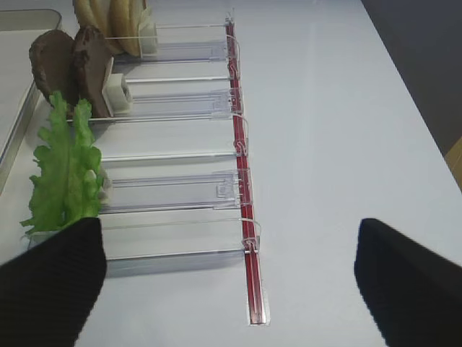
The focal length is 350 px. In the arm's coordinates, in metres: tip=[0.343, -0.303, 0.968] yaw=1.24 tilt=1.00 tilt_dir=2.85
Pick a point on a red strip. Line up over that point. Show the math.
Red strip: pixel (241, 187)
Where the gripper would land: (245, 332)
Gap right in the image ≈ -0.001 m
Gap up in the image ≈ 0.127 m
Image right, in the arm's axes = (cos(yaw), sin(yaw)) = (cos(1.24), sin(1.24)) = (0.325, 0.946)
Image up, in the arm's axes = (-sin(yaw), cos(yaw)) = (-0.946, 0.325)
Move = gap right · image right + gap up · image up = -0.001 · (0.325, 0.946) + 0.127 · (-0.946, 0.325) = (-0.120, 0.040) m
New position = tip + move = (0.343, -0.303) + (-0.120, 0.040) = (0.223, -0.263) m
Length of the move = √((-0.120)² + 0.040²) = 0.126 m
Lined up before the move (within 0.02 m)? 0.126 ≥ 0.02, so no
